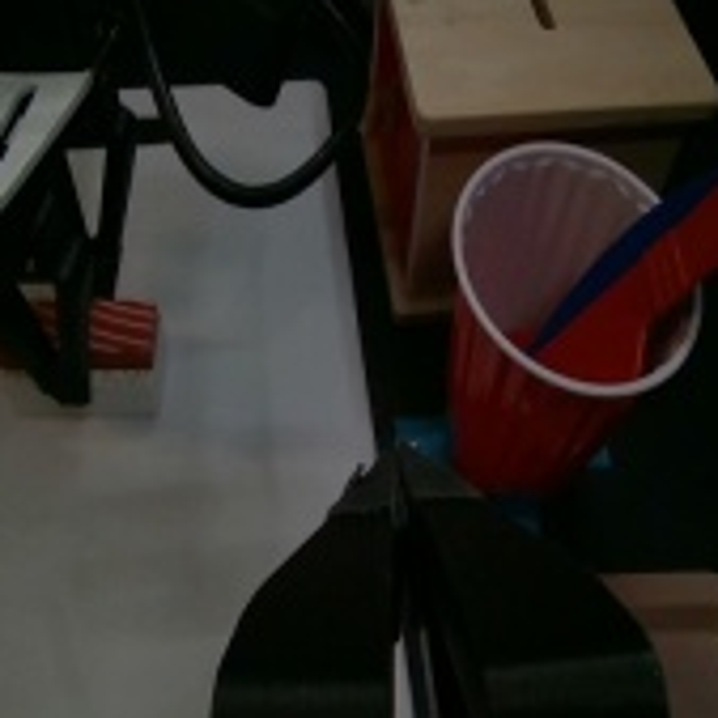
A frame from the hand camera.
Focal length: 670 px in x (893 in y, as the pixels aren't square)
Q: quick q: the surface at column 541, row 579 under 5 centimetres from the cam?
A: No
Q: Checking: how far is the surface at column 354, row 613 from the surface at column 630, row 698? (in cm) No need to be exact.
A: It comes to 3 centimetres.
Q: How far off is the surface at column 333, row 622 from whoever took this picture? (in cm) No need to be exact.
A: Close to 8 centimetres.
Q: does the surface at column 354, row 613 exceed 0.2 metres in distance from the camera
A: No
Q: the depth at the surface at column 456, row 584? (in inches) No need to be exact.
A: Roughly 4 inches.
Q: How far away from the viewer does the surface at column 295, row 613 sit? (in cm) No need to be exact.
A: Somewhere near 8 centimetres.
